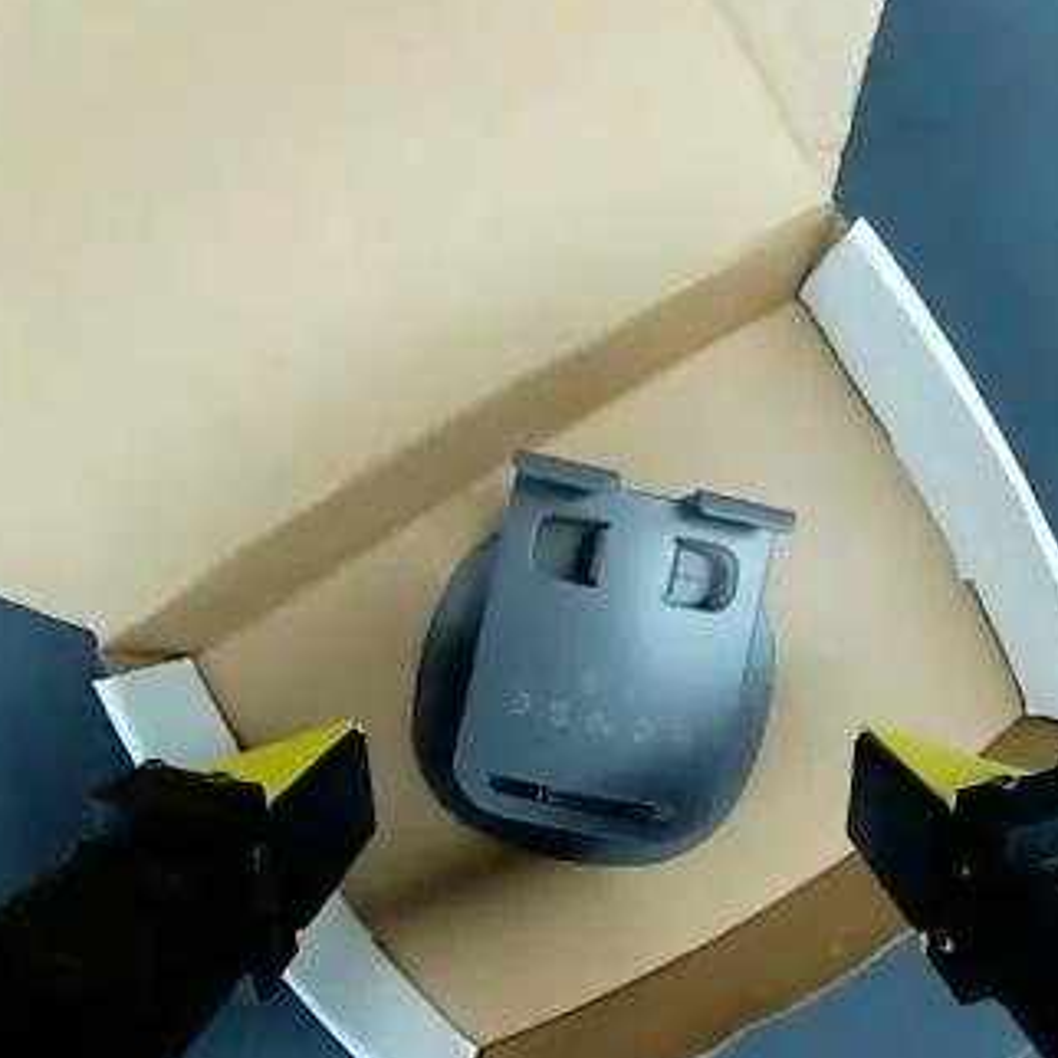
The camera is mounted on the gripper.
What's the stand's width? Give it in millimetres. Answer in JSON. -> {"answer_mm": 81}
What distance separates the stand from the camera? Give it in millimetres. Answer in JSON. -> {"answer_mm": 139}
